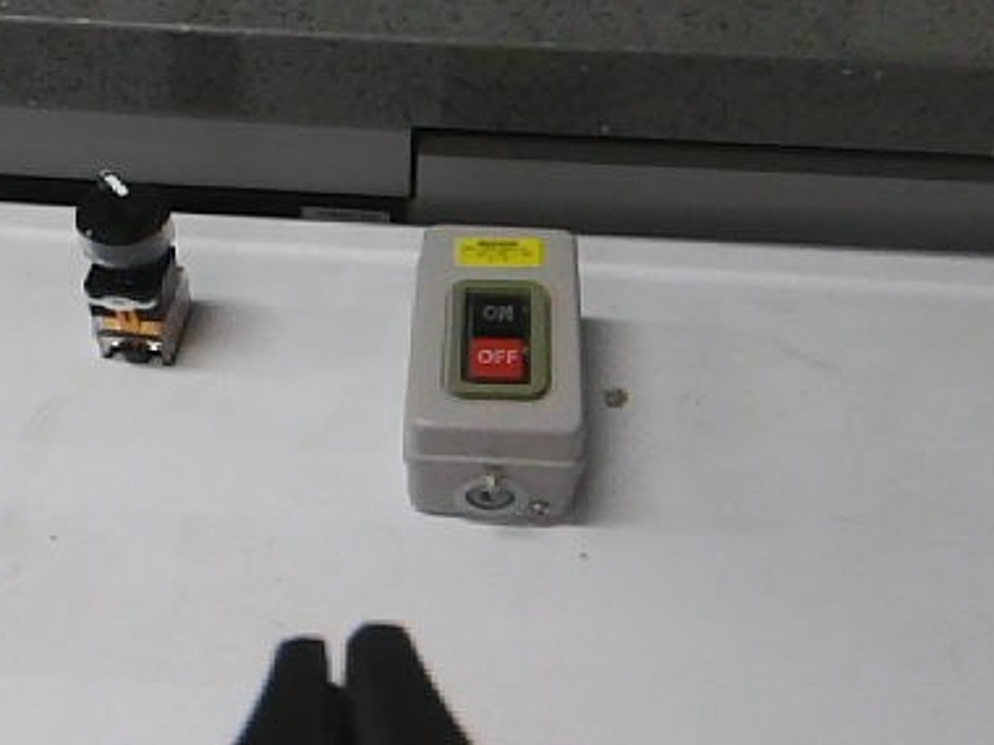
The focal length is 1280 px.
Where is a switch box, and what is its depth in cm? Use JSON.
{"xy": [493, 409], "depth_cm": 41.8}
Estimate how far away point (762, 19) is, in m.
0.48
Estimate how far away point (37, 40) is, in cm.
50.1
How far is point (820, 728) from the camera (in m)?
0.39
